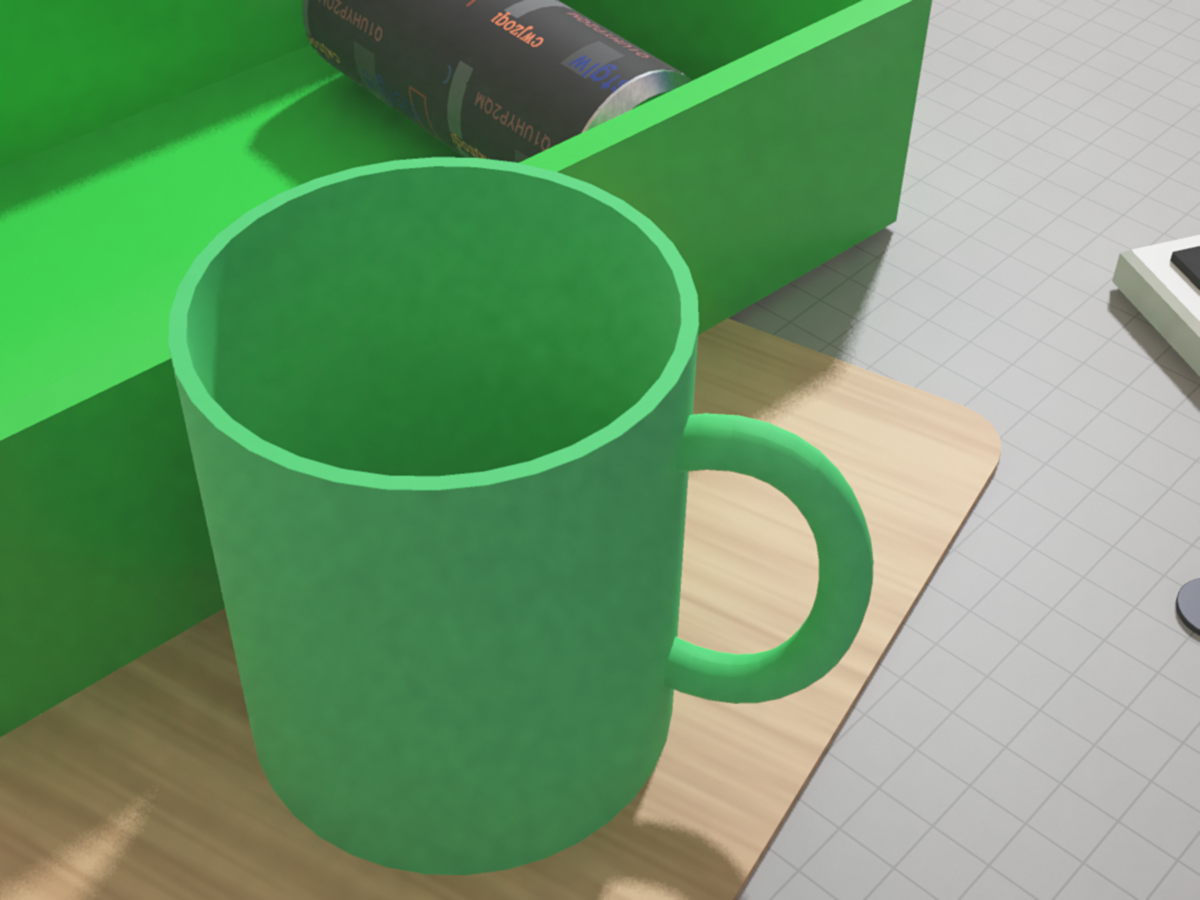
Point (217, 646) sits 37.5 centimetres from the camera.
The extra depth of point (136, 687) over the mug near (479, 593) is 9.0 centimetres.
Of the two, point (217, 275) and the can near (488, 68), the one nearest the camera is point (217, 275).
